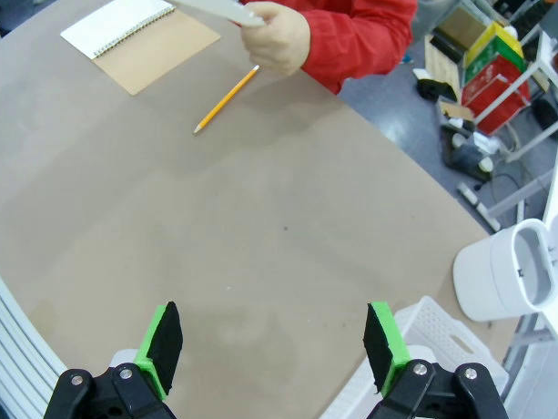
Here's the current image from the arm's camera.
[request] How far does the camera sit from the surface at (9,215)?
A. 24 inches
B. 64 inches
C. 39 inches
D. 15 inches
[reply] D
[request] For the surface at (58,404) and the surface at (345,260), which is farther from the camera?
A. the surface at (345,260)
B. the surface at (58,404)
[reply] A
[request] Distance from the surface at (413,203) to the surface at (58,404)?
A. 37 inches
B. 21 inches
[reply] B
[request] From where the camera stands, is the surface at (414,368) or the surface at (413,203) closer?
A. the surface at (413,203)
B. the surface at (414,368)
[reply] B
[request] What's the depth to the surface at (548,256)?
A. 26 inches
B. 9 inches
C. 15 inches
[reply] C
[request] Kindly provide the distance between the surface at (402,252) and the surface at (548,256).
A. 35 inches
B. 5 inches
C. 18 inches
D. 10 inches
[reply] D
[request] distance camera the surface at (402,252)
A. 9 inches
B. 19 inches
[reply] B
